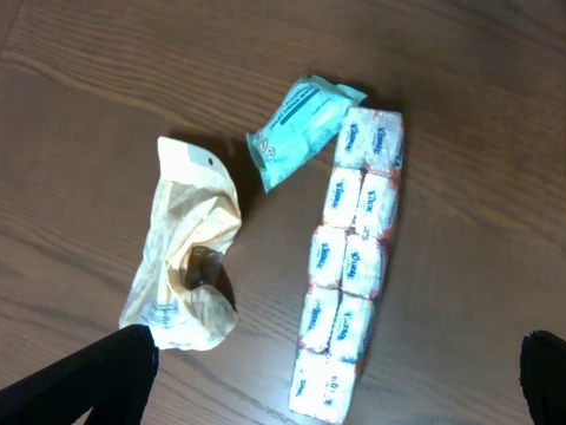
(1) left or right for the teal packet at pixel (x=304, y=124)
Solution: Left.
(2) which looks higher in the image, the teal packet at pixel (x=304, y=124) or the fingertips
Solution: The teal packet at pixel (x=304, y=124).
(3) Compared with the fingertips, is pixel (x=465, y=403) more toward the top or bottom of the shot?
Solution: Bottom.
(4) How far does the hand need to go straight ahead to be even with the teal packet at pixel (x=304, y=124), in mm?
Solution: 297 mm.
